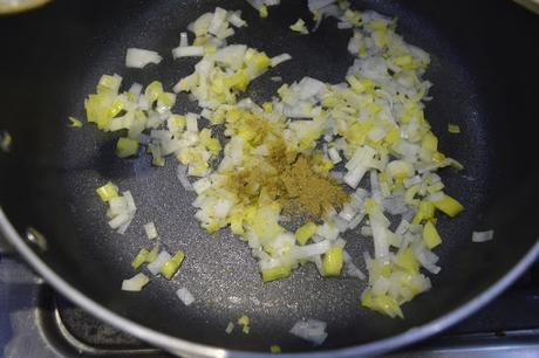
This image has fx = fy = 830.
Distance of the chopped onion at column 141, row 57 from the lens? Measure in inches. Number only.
16.8
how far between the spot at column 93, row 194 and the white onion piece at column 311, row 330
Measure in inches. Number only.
4.8
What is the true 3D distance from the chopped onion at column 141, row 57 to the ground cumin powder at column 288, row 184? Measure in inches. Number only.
4.1
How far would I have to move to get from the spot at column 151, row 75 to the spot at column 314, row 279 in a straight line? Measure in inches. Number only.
5.3
